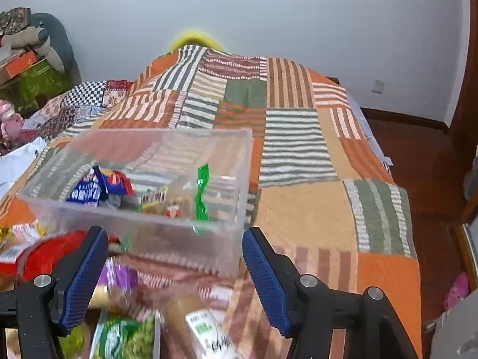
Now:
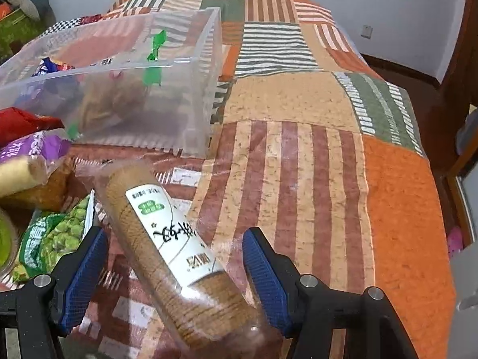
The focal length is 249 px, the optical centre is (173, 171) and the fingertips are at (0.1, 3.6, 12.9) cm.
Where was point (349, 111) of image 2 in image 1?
[351, 231]
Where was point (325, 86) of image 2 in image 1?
[335, 203]
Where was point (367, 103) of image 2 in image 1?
[368, 218]
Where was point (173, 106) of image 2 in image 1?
[212, 234]
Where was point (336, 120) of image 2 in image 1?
[339, 242]
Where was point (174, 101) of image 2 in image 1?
[213, 232]
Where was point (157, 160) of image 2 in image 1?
[199, 278]
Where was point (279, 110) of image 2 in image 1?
[295, 235]
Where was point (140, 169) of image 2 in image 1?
[191, 295]
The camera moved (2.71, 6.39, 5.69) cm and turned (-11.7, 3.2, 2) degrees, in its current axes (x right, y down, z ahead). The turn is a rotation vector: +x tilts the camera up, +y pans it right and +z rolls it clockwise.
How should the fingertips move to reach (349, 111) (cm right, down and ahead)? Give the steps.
In image 1: (351, 231)
Lens distortion: too large to triangulate
Depth ≈ 17.0 cm
Right of the camera ≈ 15.2 cm
Down from the camera ≈ -5.2 cm
From the fingertips = (right, down, depth) − fingertips = (15.2, -5.2, 17.0) − (0.1, 3.6, 12.9) = (15.1, -8.8, 4.1) cm
Would closing now pinch that exact spot? no
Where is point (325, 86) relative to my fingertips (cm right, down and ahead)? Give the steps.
In image 1: (335, 203)
Lens distortion: too large to triangulate
Depth ≈ 20.6 cm
Right of the camera ≈ 15.3 cm
Down from the camera ≈ -8.6 cm
From the fingertips = (right, down, depth) − fingertips = (15.3, -8.6, 20.6) − (0.1, 3.6, 12.9) = (15.2, -12.2, 7.7) cm
Would closing now pinch that exact spot? no
